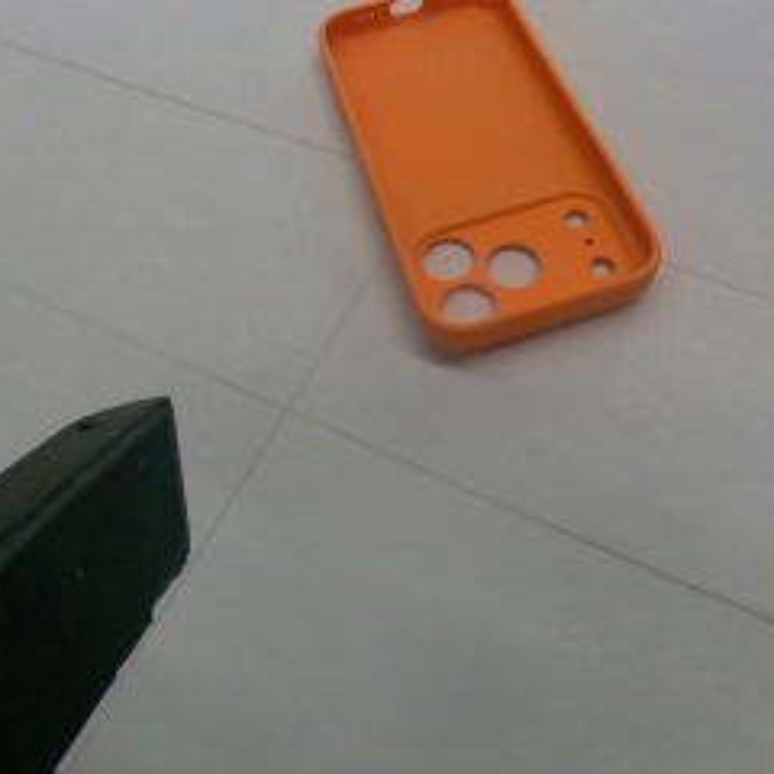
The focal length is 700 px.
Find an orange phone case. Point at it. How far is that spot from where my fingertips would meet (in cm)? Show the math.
Where the fingertips would meet: at (515, 427), depth ~ 11.2 cm
Orange phone case: at (520, 230), depth ~ 22.9 cm
Ahead = object depth - fingertip depth = 22.9 - 11.2 = 11.7 cm
Right of the fingertips ~ 1.1 cm
Down from the fingertips ~ -5.7 cm
Distance = sqrt(ahead**2 + right**2 + down**2) = sqrt(11.7**2 + 1.1**2 + (-5.7)**2) = 13.1 cm
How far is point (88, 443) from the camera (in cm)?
7.8
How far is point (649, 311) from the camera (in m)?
0.21
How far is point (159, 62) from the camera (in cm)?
27.4
